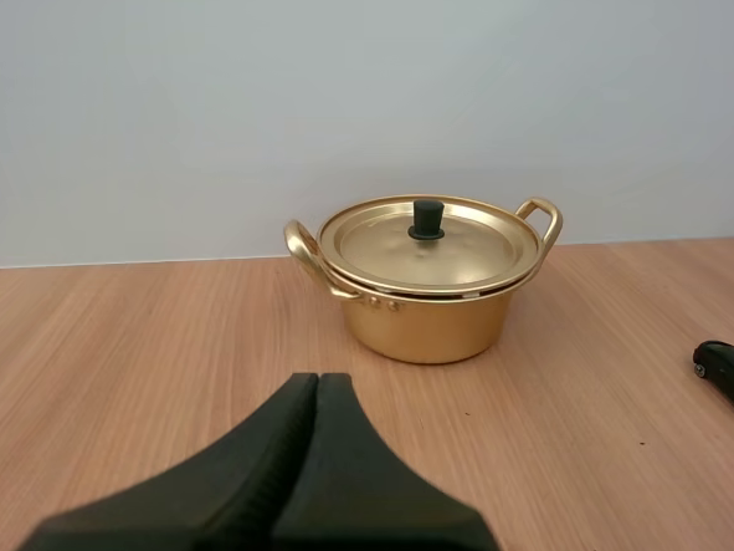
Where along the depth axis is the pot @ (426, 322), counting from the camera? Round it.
0.33 m

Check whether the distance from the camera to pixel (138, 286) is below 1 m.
Yes

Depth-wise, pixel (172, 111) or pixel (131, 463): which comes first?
Pixel (131, 463)

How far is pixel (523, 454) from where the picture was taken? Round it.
0.28 m

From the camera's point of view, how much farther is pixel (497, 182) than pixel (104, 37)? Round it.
0.10 m

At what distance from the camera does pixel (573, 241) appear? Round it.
0.53 m

